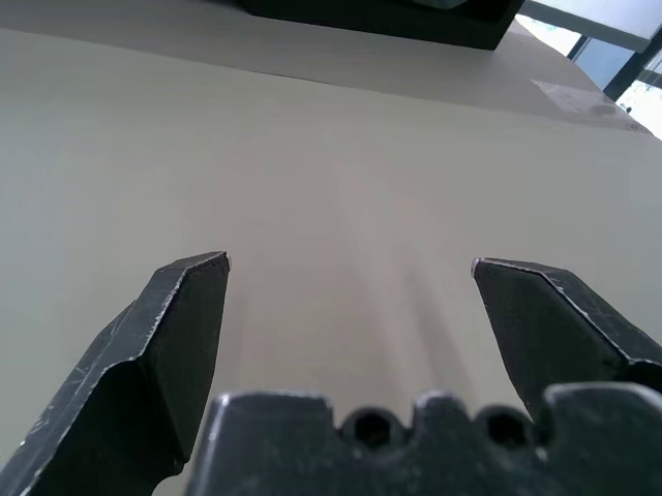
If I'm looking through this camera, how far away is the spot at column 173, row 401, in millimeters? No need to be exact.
Approximately 64 mm
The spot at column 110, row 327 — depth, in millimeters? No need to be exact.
Approximately 64 mm
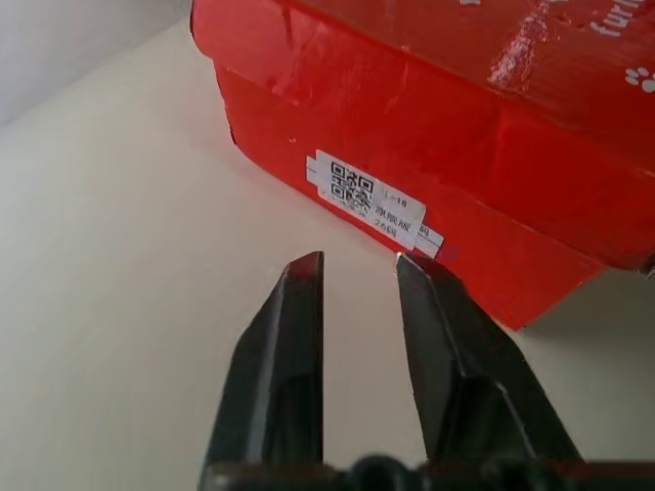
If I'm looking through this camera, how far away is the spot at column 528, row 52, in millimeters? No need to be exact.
Approximately 109 mm
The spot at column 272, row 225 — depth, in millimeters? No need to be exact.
Approximately 190 mm
